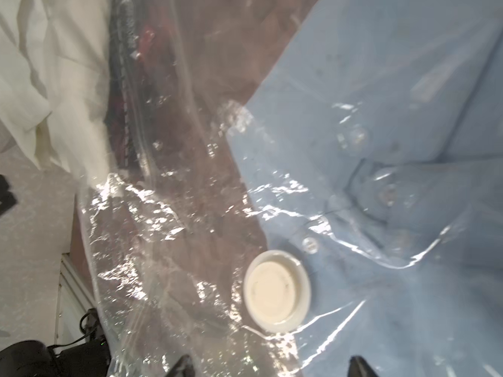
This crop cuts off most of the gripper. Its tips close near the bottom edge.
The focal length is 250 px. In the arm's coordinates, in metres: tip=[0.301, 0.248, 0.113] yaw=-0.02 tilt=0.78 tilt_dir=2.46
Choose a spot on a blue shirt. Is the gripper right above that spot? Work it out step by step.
Blue shirt: at (502, 268)
Spot straight below the gripper: (357, 302)
Error right in the picture: about 0.071 m
Error up in the picture: about 0.028 m
Picture right, in the arm's axes = (cos(yaw), sin(yaw)) = (cos(-0.02), sin(-0.02)) = (1.000, -0.020)
Picture up, in the arm's axes = (-sin(yaw), cos(yaw)) = (0.020, 1.000)
Move = error right * picture right + error up * picture up = 0.071 * (1.000, -0.020) + 0.028 * (0.020, 1.000) = (0.072, 0.027) m
Goal = tip + move = (0.301, 0.248) + (0.072, 0.027) = (0.373, 0.275) m
Length of the move = sqrt(0.072^2 + 0.027^2) = 0.077 m
Lined up (within 0.02 m)? 0.077 >= 0.02, so no
